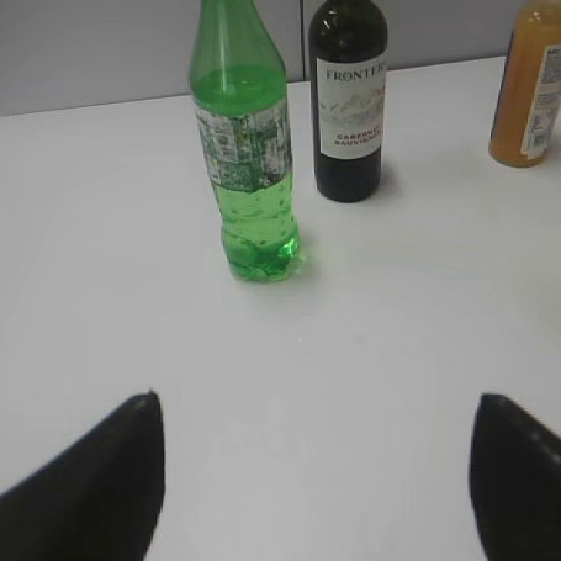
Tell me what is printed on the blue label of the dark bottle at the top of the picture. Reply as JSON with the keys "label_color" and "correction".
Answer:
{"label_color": "white", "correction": "The label on the dark bottle is white, not blue; it reads Cabernet Sauvignon."}
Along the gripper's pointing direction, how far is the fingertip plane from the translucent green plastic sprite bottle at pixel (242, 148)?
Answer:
0.295 metres
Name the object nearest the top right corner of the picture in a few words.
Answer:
A bottle of orange-brown liquid
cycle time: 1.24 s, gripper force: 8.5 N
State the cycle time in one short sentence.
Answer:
The cycle time is 1.24 s.
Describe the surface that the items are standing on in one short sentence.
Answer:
The items are standing on a plain white tabletop.
